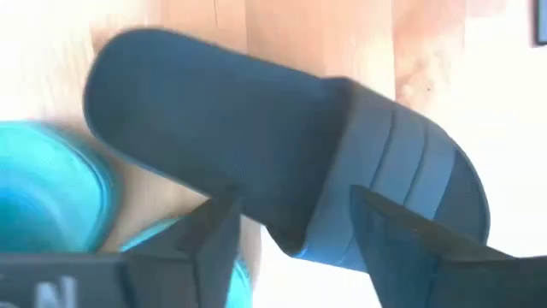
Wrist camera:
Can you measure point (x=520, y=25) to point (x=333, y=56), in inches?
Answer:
5.0
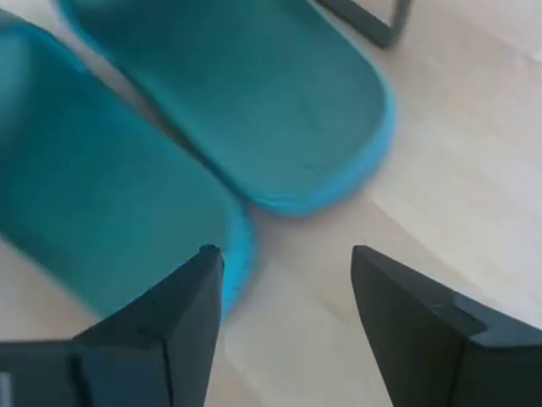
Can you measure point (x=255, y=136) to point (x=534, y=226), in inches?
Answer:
4.6
